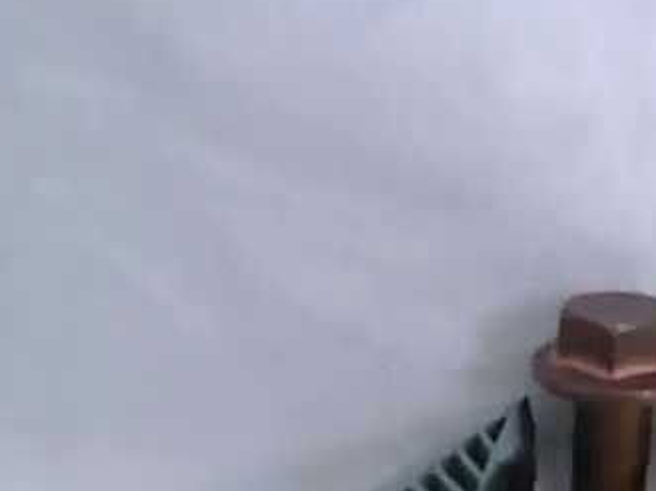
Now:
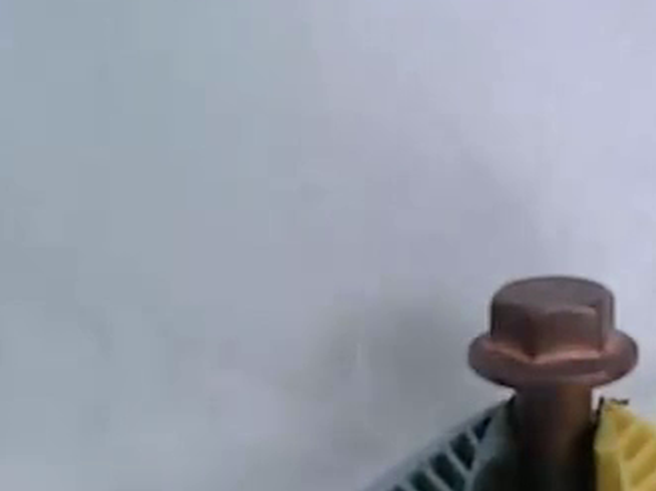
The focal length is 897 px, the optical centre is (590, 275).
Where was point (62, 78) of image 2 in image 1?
out of view
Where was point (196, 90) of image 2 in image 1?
out of view
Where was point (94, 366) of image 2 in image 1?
out of view
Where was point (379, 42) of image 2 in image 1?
out of view
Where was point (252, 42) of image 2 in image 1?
out of view
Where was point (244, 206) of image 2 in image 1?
out of view
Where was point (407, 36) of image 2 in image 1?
out of view
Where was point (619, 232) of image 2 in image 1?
out of view
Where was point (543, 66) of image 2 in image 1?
out of view
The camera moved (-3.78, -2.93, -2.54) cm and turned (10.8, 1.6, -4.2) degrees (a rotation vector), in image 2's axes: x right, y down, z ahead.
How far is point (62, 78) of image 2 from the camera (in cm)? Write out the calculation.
Match in image 1: out of view, so can't triangulate
Depth by eye ≈ 14.4 cm
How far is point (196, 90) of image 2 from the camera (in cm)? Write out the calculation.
Match in image 1: out of view, so can't triangulate
Depth by eye ≈ 14.6 cm
